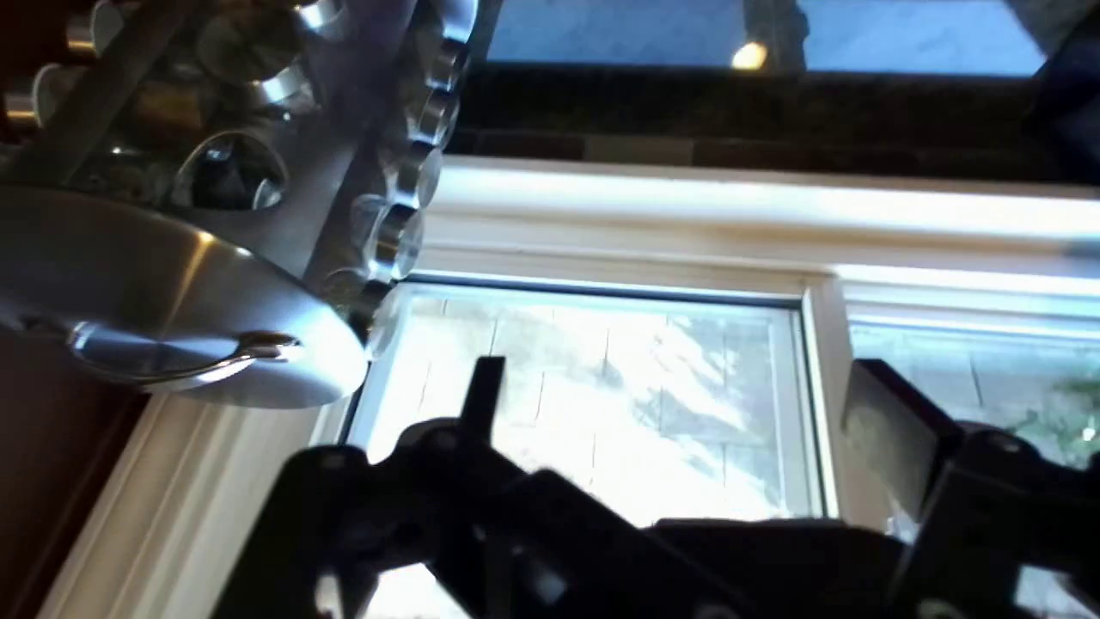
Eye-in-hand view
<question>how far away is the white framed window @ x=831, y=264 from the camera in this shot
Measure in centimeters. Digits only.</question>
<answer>53.6</answer>
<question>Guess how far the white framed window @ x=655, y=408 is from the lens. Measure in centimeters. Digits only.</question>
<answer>54.0</answer>
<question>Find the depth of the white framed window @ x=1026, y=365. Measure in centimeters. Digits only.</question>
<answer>54.0</answer>
